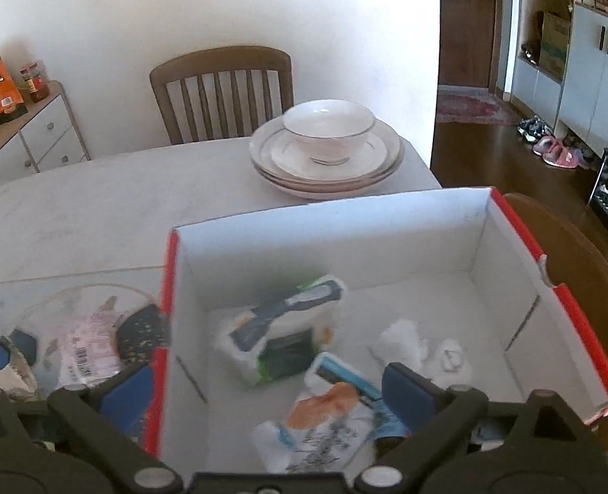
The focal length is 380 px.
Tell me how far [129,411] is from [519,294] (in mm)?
297

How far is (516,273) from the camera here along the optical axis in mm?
285

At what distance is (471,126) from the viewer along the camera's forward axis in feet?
7.538

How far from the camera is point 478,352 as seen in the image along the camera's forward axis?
314mm

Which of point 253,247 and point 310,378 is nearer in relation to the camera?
point 310,378

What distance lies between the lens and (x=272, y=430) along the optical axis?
9.70 inches

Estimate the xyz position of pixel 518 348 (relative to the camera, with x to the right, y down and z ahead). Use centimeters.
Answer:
(18.6, 8.2, 28.5)

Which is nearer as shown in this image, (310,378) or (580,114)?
(310,378)

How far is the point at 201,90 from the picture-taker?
1157 millimetres

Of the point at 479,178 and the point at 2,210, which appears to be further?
the point at 479,178

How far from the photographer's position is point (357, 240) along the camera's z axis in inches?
13.14

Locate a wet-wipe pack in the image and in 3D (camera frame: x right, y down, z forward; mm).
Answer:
(283, 333), at (-15, 65, 284)

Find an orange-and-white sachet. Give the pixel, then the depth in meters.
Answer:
[320,420], 0.263 meters

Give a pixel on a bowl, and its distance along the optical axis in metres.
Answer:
[327, 142], 0.439 metres

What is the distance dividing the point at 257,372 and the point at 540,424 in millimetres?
226

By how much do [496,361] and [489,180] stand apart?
1810 millimetres

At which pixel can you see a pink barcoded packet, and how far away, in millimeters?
(87, 353), 289 millimeters

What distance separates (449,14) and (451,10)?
4.2cm

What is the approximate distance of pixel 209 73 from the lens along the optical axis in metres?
1.095

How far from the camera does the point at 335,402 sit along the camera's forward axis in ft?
0.906

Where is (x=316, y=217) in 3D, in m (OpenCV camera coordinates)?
(0.011, -0.024, 0.313)
